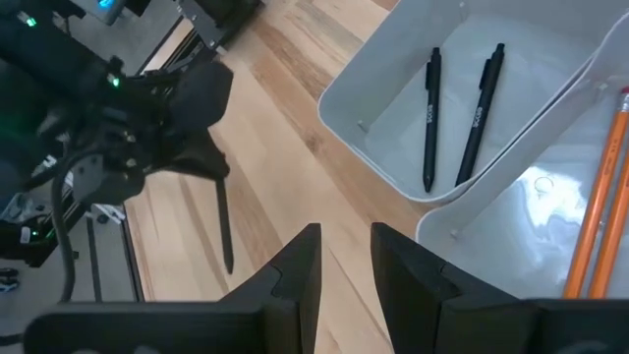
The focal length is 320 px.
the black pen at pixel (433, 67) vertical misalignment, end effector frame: up by 1.9 in
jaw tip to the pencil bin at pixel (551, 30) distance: 10.9 in
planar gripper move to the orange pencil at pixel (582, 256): right by 6.6 in / down by 2.6 in
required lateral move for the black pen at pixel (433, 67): right
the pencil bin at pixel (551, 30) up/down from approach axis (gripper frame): up by 3.1 in
